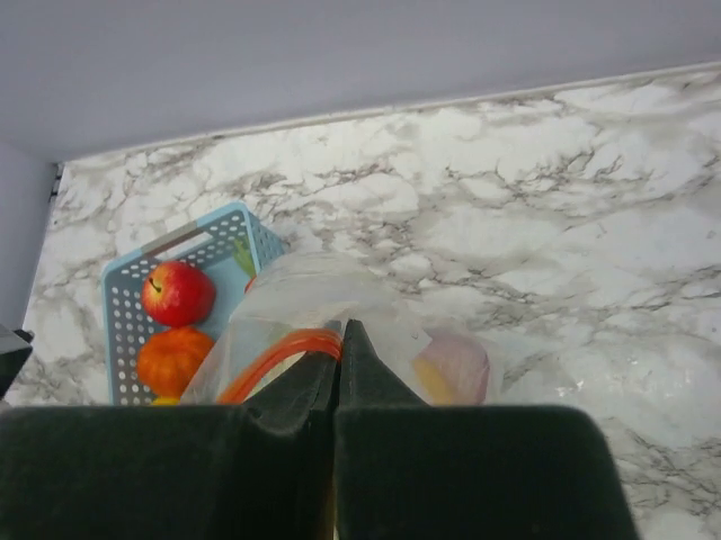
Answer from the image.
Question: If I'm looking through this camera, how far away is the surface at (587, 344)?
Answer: 402 millimeters

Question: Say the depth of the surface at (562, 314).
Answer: 415 millimeters

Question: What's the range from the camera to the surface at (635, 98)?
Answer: 440 millimeters

